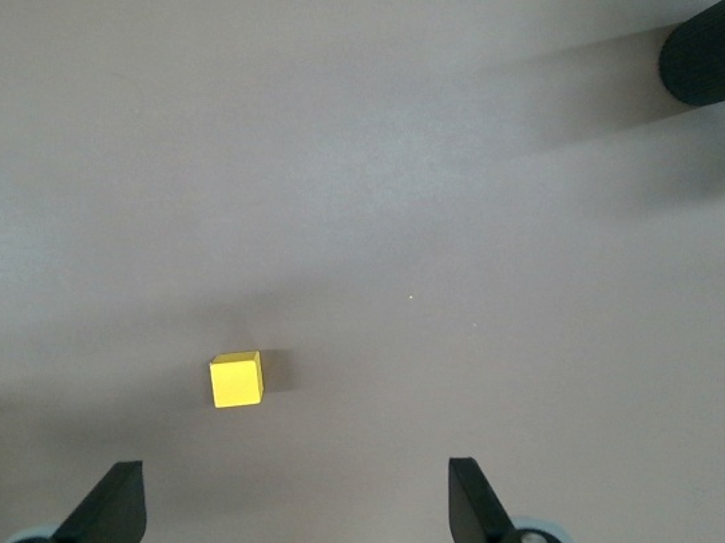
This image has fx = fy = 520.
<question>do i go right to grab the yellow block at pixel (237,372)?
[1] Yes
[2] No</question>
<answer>2</answer>
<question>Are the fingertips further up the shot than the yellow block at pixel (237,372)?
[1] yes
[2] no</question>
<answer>2</answer>
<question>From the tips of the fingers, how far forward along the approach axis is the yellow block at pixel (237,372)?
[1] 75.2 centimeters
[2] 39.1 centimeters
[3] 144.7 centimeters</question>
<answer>2</answer>
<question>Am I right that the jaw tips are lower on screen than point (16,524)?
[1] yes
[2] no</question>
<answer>2</answer>
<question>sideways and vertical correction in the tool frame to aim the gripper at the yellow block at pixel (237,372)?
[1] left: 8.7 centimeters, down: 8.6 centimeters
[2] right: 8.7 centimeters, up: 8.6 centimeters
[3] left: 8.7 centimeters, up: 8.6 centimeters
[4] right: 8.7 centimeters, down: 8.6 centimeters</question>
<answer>1</answer>
